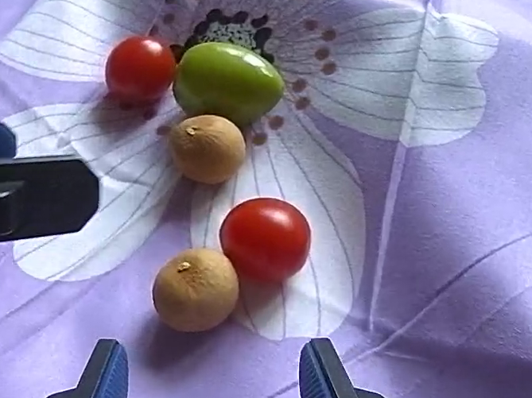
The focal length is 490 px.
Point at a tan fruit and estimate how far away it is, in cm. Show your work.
Position in the image: (196, 290)
Opposite edges: (152, 289), (239, 289)
Size in pixels = 239 − 152 = 87 px
Actual size ≈ 2.6 cm
Distance from the camera = focal length × actual size / size in pixels = 490 × 2.6 / 87 = 14.6 cm
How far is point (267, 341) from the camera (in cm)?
14.9
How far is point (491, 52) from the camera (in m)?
0.165
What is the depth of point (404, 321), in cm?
13.9
